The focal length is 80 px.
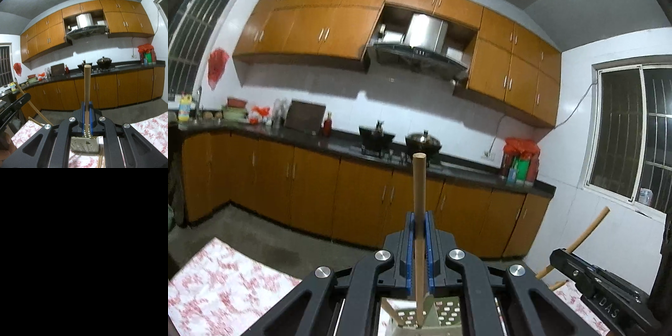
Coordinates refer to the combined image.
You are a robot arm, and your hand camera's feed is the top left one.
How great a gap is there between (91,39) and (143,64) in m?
1.338

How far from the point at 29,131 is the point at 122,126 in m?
0.602

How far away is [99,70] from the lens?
56.14 inches

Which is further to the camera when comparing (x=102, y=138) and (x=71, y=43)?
(x=71, y=43)

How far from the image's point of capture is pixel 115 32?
1209 mm

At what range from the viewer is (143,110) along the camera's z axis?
1.092 meters

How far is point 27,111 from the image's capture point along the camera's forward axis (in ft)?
4.538

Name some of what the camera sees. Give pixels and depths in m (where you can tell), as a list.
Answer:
- holder (84,146): 0.220 m
- floral desk (164,129)

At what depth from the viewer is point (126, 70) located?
1193 millimetres

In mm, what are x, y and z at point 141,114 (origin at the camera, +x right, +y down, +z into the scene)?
(1000, 527, 1029)

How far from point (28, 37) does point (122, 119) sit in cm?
295.9

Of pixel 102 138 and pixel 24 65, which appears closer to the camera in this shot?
pixel 102 138

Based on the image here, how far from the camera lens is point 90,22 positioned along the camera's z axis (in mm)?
1290

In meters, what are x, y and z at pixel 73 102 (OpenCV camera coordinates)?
(-0.199, 0.363, 1.559)

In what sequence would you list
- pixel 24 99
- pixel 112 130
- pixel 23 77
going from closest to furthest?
1. pixel 112 130
2. pixel 24 99
3. pixel 23 77

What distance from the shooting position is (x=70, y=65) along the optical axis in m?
1.939

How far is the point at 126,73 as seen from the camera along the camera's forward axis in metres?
1.205

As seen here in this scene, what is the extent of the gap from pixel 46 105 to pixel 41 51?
4.369ft
